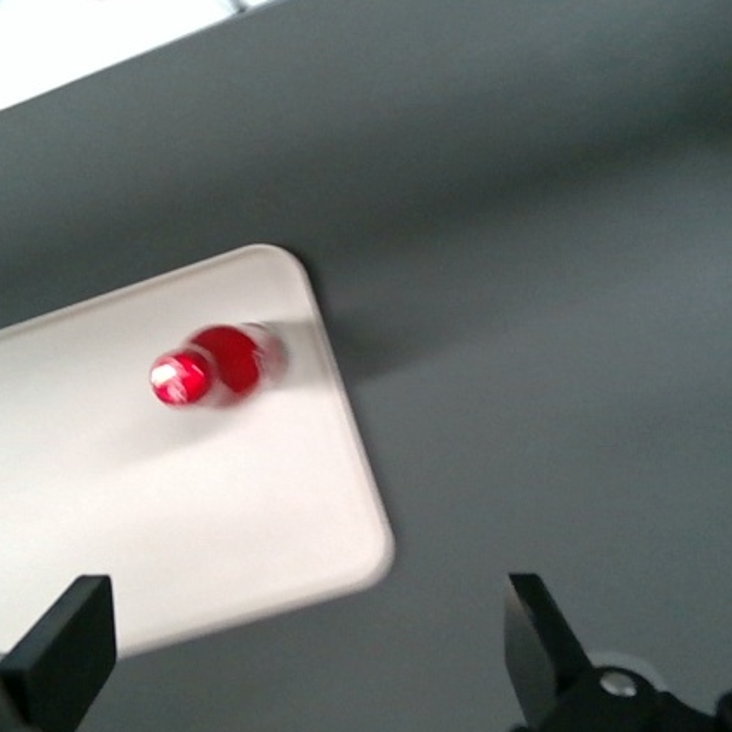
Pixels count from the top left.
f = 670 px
Aligning the TCP with the tray near (78, 496) requires a shift to the left.
The along-axis distance from the fingertips to the tray near (78, 496) works out to 13.5 inches.
